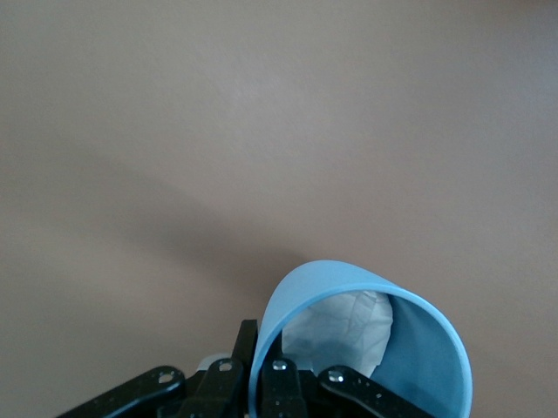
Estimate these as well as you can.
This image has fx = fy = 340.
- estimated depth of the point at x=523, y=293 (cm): 34.3
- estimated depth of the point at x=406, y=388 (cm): 18.0
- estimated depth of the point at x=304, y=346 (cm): 20.6
